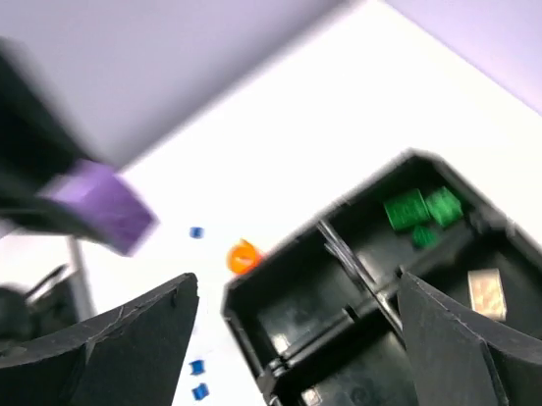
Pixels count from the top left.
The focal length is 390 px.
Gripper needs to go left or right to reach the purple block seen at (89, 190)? Hmm, left.
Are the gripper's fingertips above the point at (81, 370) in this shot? Yes.
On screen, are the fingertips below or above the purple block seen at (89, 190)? The fingertips appear below the purple block seen at (89, 190) in the picture.
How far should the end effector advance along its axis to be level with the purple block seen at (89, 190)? 8.2 cm from the fingertips.
